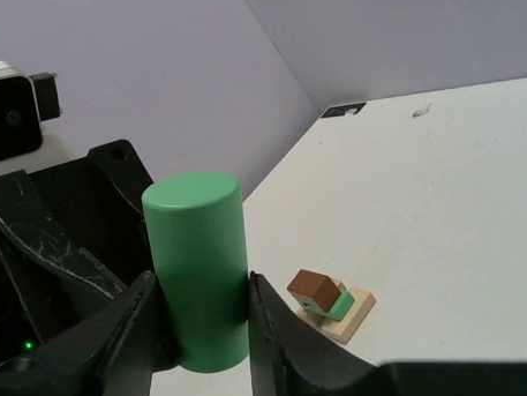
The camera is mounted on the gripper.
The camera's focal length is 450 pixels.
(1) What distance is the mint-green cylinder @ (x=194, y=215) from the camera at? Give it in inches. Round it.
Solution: 5
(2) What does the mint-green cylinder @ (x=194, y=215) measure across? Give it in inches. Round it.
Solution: 1
